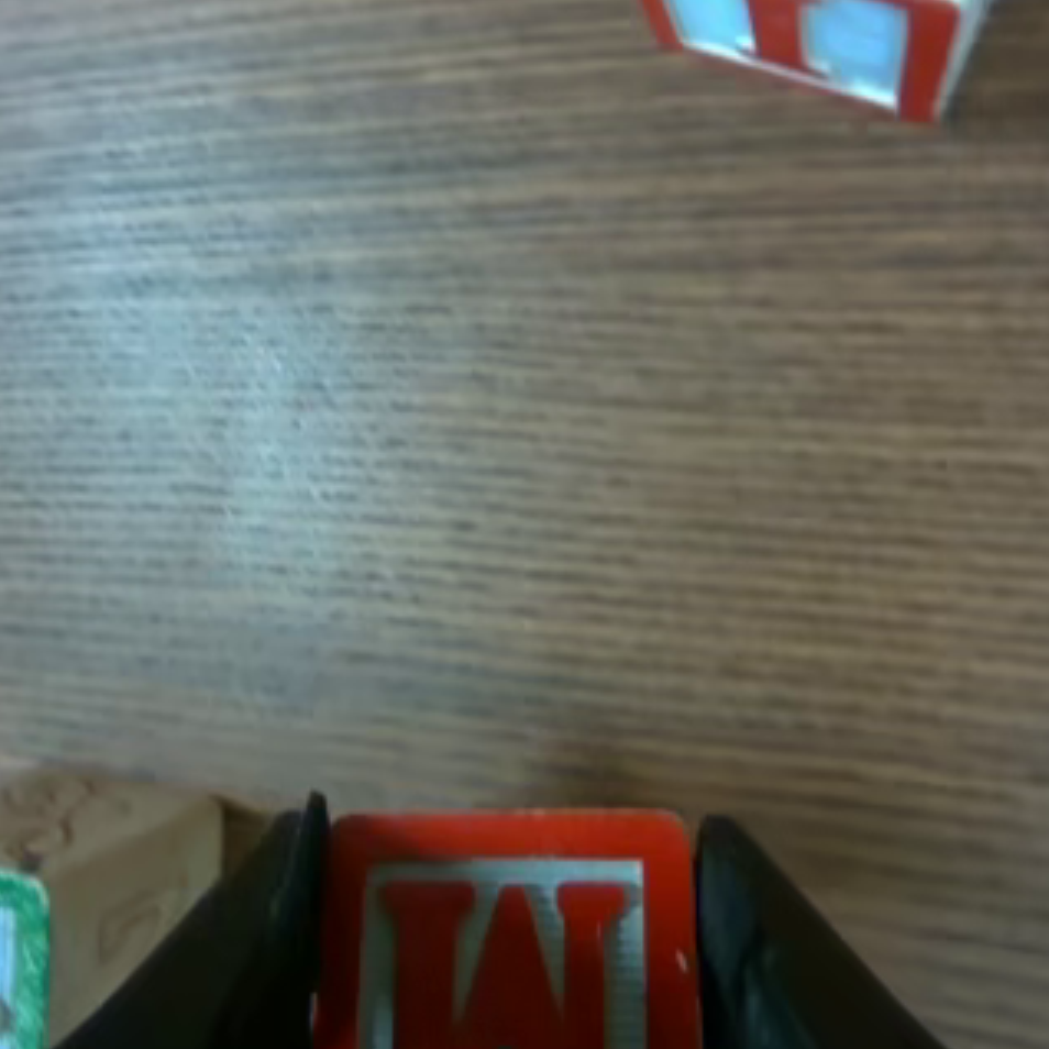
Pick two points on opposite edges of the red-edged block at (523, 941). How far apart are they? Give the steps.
Real size: about 2.9 cm
Endpoints: (324, 941), (694, 941)
Size in pixels = 694 - 324 = 370 px
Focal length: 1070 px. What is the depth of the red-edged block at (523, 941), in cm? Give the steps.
Depth = focal length * real size / size in pixels = 1070 * 2.9 / 370 = 8.4 cm
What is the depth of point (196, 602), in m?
0.131
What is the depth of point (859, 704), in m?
0.108
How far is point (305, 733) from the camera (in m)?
0.126
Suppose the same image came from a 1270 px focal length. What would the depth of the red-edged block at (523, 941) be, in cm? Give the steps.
Depth = focal length * real size / size in pixels = 1270 * 2.9 / 370 = 10.0 cm
